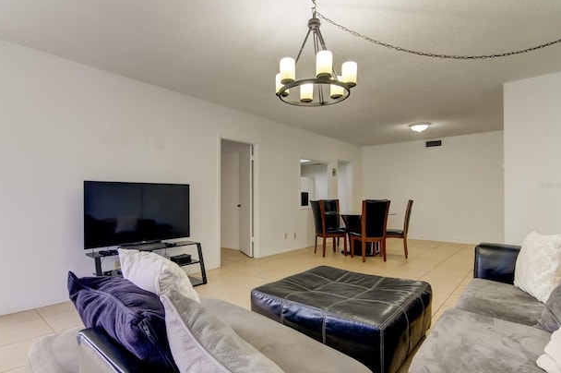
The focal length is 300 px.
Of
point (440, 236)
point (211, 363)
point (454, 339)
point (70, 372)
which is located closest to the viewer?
point (211, 363)

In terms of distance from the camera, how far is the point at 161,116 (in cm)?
373

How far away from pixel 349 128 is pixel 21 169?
513 cm

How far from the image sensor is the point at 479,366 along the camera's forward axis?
1.20 meters

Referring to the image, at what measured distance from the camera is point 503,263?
2.37 m

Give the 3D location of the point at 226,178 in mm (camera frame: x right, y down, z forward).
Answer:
(-1074, -156, 5932)

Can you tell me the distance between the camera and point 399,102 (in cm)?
434

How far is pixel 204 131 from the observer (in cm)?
421

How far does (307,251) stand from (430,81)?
355cm

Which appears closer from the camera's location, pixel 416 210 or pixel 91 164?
pixel 91 164

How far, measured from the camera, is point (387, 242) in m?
6.72

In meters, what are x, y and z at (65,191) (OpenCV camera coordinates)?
(-2.14, 0.05, 2.95)

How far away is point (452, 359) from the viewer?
1.25m

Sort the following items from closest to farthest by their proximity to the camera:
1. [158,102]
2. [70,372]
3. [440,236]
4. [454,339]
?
[70,372] → [454,339] → [158,102] → [440,236]

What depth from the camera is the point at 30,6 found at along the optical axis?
6.95ft

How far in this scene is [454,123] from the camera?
557 cm

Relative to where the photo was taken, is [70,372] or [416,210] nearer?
[70,372]

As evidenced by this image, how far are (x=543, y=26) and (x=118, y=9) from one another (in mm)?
3286

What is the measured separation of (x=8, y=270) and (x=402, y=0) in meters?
3.88

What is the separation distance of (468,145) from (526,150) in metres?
3.37

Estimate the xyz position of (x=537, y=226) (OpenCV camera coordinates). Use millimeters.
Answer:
(2903, 453, 3448)

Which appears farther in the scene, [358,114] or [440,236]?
[440,236]

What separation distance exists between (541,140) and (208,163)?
405cm
